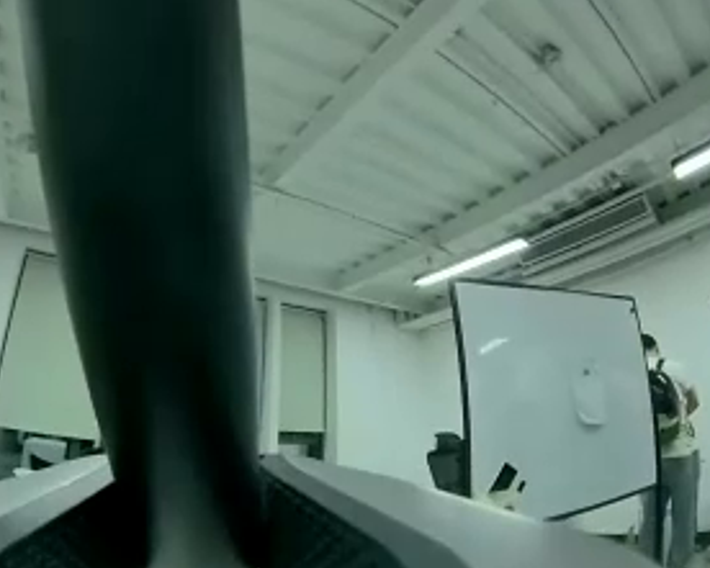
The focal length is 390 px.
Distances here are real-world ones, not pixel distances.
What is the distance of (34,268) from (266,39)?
8.980ft

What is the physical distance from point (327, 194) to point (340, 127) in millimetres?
916

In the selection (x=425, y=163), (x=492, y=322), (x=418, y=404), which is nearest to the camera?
(x=492, y=322)

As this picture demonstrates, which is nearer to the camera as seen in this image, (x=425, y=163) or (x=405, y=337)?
(x=425, y=163)

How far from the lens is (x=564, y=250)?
11.245 feet

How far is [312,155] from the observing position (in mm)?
2230

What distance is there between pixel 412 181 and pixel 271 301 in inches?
75.03

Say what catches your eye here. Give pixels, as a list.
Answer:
- dark handle (129,86)

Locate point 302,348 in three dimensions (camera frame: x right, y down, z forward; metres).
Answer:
(-0.540, 0.689, 4.150)

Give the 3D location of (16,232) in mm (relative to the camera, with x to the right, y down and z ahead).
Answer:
(-2873, -453, 2492)

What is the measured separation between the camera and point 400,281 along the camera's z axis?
4451mm

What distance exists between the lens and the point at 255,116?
83.00 inches

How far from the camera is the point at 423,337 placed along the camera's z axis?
5.136m

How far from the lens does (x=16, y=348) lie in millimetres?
2318

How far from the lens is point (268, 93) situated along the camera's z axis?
1964 millimetres

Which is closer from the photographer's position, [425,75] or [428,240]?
[425,75]

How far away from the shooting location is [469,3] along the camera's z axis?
1.448 meters

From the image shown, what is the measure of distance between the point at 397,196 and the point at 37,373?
127.71 inches
